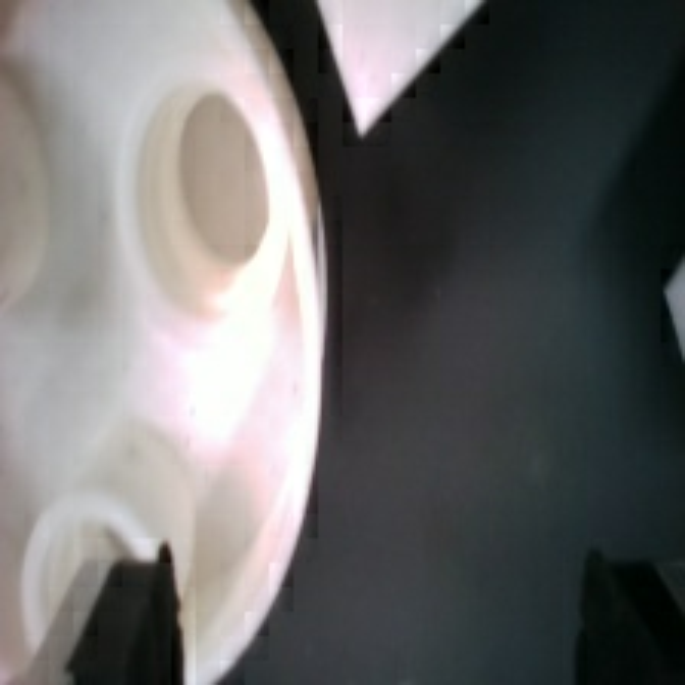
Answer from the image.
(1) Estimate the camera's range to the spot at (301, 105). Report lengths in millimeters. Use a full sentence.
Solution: The camera sees the spot at (301, 105) at a depth of 118 mm.
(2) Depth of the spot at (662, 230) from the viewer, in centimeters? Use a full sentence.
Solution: The depth of the spot at (662, 230) is 12.3 cm.
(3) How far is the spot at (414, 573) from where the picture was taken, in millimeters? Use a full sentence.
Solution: The estimated depth of the spot at (414, 573) from the camera is 142 mm.
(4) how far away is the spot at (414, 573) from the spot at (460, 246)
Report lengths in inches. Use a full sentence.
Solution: The direct distance between the spot at (460, 246) and the spot at (414, 573) works out to 2.2 in.
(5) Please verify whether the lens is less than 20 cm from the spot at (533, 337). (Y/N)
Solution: Y
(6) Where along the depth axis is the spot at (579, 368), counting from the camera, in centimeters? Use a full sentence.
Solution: The range from the camera to the spot at (579, 368) is 13.0 cm.
